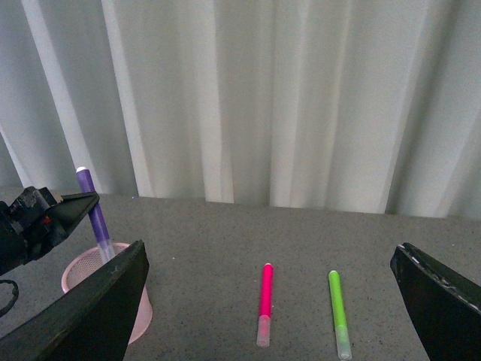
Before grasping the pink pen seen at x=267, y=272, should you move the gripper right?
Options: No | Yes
Yes
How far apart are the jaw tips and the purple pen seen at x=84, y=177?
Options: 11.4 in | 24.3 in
11.4 in
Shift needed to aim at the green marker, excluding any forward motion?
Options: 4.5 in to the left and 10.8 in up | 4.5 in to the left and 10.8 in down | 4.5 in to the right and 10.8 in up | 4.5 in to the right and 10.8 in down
4.5 in to the right and 10.8 in down
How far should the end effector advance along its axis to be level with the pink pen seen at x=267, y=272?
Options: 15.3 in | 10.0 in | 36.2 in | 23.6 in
10.0 in
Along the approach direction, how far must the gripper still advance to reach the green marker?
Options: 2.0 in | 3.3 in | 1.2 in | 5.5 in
5.5 in
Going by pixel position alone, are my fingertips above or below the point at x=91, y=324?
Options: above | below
above
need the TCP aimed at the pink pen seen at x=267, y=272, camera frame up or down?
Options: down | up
down
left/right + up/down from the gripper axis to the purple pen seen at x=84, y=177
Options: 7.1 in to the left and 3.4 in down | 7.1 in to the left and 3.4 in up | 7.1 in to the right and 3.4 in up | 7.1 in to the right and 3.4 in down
7.1 in to the left and 3.4 in down
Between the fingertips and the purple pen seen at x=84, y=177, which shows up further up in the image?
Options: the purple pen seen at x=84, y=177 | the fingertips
the purple pen seen at x=84, y=177
